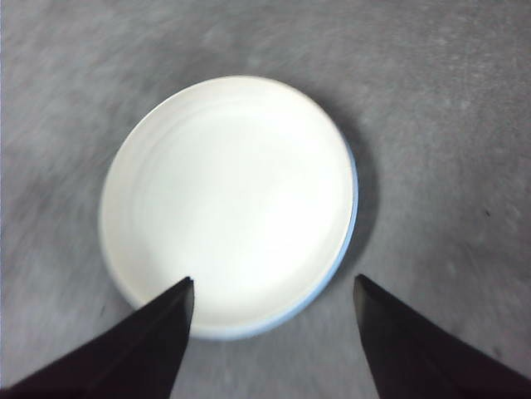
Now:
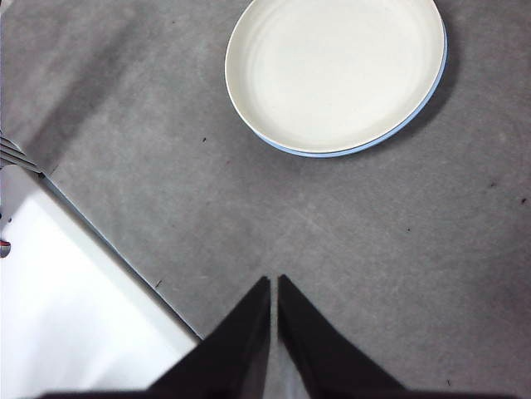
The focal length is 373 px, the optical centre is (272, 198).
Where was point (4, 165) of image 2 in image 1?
out of view
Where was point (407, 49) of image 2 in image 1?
[313, 171]
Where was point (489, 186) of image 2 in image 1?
hidden
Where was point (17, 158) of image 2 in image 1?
out of view
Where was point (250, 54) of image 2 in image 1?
[137, 199]
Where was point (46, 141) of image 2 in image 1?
out of view
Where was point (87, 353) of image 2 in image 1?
out of view
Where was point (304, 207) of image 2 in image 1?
[230, 395]
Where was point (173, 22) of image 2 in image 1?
[54, 162]
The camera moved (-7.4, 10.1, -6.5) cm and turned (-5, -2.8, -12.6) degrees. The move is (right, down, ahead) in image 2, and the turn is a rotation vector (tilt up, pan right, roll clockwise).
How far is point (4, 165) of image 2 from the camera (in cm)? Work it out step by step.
Match in image 1: out of view, so can't triangulate
Depth ≈ 49.3 cm
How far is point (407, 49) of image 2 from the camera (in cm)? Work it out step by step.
Match in image 1: (313, 171)
Lens distortion: small
Without the rotation = (313, 171) rotated by (5, 2.8, 12.6) degrees = (340, 150)
Parallax in y = 150 - 49 = 101 px
Pixels from centre = 150 - 198 = -48 px
Depth = (focal length × move down - pixels from centre × move ahead) / parallax = (373 × 10.1 - (-48) × (-6.5)) / 101 = (3767.3 - 312) / 101 = 3455.3 / 101 = 34.2 cm
